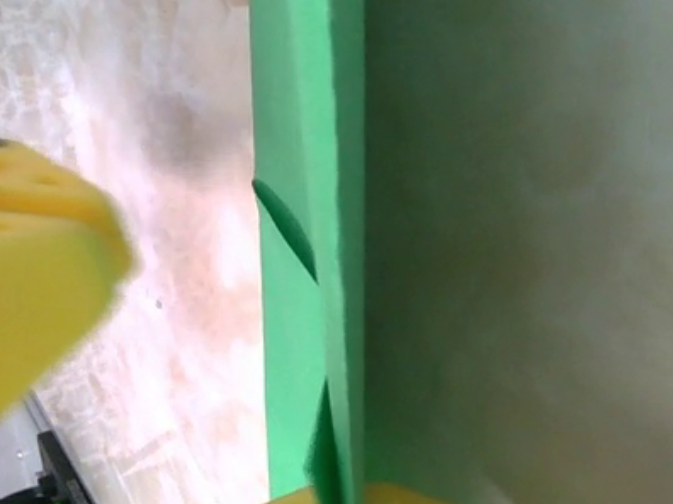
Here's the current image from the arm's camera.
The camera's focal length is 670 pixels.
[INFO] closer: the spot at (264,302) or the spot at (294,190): spot at (294,190)
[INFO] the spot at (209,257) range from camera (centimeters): 17.1
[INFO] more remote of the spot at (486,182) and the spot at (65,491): spot at (65,491)
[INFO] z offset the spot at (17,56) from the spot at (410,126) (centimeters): 21.9
